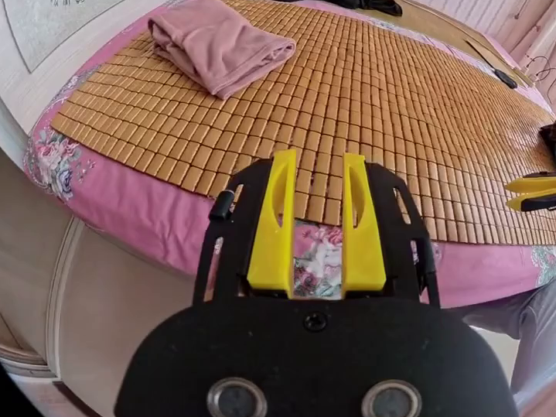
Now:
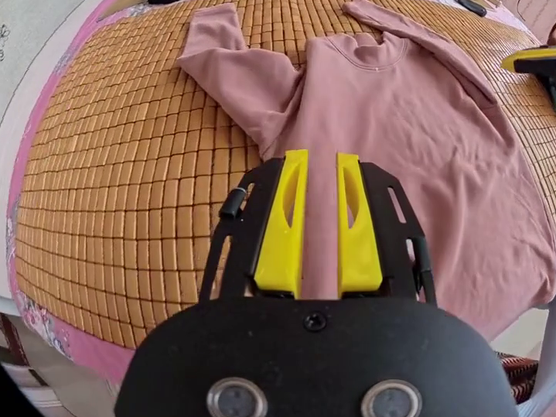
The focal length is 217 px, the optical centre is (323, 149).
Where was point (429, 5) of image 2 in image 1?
[470, 68]
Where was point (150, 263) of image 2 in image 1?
[235, 131]
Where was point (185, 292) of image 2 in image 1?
[256, 154]
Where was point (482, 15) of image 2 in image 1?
[512, 87]
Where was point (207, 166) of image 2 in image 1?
[300, 95]
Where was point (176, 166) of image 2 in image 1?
[277, 89]
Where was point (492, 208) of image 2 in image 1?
[482, 194]
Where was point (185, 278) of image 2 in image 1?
[261, 146]
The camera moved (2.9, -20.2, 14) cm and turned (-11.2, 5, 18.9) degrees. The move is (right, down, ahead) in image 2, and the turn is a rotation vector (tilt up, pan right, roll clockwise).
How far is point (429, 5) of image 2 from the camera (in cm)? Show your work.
Same point in image 1: (470, 68)
Lens distortion: too large to triangulate
Estimated depth ≈ 69.1 cm
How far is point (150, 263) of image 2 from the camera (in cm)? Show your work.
Same point in image 1: (235, 131)
Lens distortion: too large to triangulate
Estimated depth ≈ 21.9 cm
